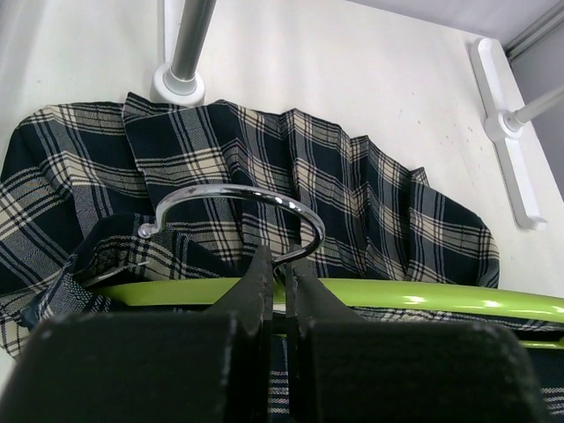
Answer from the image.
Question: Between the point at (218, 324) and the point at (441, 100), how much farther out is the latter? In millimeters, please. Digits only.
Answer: 542

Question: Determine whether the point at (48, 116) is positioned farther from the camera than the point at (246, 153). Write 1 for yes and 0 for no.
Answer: 0

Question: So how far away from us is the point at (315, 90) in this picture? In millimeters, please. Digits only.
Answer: 477

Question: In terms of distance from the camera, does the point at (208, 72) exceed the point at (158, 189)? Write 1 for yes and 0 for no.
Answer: 1

